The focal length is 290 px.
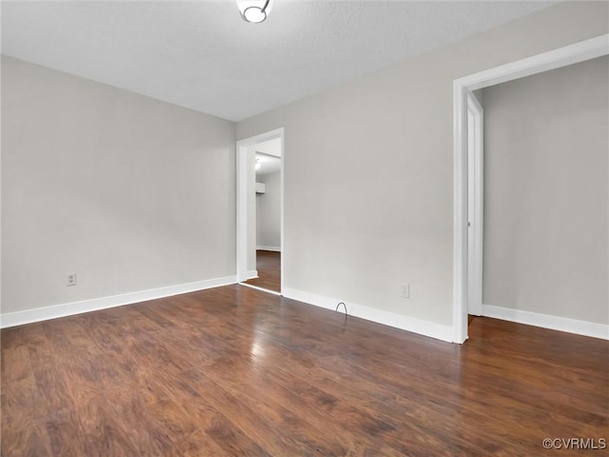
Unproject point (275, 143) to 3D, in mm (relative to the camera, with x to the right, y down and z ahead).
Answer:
(-659, -1933, 6672)

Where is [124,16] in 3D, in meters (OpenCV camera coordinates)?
(-1.33, -1.57, 2.17)

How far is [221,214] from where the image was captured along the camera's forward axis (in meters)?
4.52

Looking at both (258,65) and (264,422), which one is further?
(258,65)

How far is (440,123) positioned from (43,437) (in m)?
3.26

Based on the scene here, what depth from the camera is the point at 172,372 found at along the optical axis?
76.9 inches

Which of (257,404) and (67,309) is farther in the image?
(67,309)

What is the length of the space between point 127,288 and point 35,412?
214 centimetres

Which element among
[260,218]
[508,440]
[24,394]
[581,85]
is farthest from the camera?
[260,218]

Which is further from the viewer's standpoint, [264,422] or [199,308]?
[199,308]

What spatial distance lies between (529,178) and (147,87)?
4235 millimetres

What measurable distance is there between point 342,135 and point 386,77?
71cm

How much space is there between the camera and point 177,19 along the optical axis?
2203 mm

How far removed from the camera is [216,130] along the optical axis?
4.42 metres

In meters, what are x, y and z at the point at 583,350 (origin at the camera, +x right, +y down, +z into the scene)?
(2.16, 0.94, 2.27)

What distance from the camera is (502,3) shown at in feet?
6.64

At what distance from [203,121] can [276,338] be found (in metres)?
3.28

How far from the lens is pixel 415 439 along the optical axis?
1.36 meters

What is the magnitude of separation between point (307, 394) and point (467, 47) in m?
2.88

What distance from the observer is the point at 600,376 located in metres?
1.90

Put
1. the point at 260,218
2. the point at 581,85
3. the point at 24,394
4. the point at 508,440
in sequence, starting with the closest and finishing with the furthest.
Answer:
the point at 508,440 < the point at 24,394 < the point at 581,85 < the point at 260,218

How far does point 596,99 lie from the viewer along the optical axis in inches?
102

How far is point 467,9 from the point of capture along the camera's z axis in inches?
82.0
